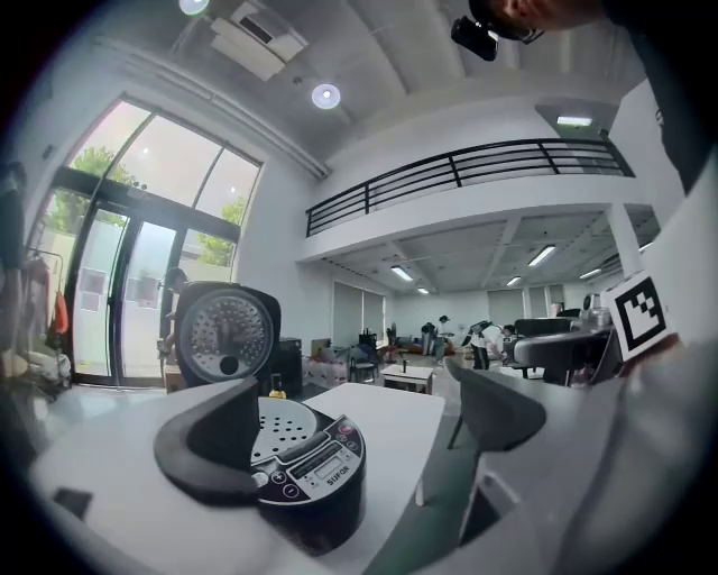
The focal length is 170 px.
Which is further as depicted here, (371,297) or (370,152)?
(371,297)

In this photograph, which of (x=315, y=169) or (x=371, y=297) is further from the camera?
(x=371, y=297)

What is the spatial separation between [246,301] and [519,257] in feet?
15.914

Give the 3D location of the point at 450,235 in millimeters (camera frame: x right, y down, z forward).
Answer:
(1488, -953, 2617)

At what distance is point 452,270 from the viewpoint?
168.05 inches

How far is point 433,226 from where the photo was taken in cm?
201.6

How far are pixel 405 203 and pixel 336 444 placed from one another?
2521 millimetres

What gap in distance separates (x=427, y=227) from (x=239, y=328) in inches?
88.29

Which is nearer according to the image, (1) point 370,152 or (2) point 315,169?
(1) point 370,152

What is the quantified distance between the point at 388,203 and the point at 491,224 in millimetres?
1681

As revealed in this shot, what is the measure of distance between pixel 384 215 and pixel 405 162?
125.0 centimetres

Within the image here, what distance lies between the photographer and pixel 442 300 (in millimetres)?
6249

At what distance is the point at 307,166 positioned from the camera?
336.7 centimetres

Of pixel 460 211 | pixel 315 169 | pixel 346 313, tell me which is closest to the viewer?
pixel 460 211

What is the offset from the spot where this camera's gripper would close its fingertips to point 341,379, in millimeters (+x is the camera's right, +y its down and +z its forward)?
(-396, 1562, 2796)

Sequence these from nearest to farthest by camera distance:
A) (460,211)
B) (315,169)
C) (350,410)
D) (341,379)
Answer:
(350,410) → (460,211) → (341,379) → (315,169)

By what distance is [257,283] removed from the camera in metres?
2.650

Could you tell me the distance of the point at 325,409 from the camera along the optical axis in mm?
653

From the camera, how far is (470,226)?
7.462 feet

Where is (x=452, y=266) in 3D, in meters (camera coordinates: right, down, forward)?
(2.305, -0.632, 4.030)

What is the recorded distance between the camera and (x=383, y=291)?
6601 mm

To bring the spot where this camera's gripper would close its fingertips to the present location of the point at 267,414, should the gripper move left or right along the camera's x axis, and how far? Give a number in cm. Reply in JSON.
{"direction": "left", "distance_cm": 23.6}

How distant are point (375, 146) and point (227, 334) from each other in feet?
13.416

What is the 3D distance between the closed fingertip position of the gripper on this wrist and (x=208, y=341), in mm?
400

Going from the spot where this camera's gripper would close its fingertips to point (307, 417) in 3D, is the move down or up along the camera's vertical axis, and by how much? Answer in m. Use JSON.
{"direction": "down", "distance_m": 0.217}

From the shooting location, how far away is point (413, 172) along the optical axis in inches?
94.99

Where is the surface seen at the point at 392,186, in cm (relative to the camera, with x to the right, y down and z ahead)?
(50.1, -178.4, 260.7)
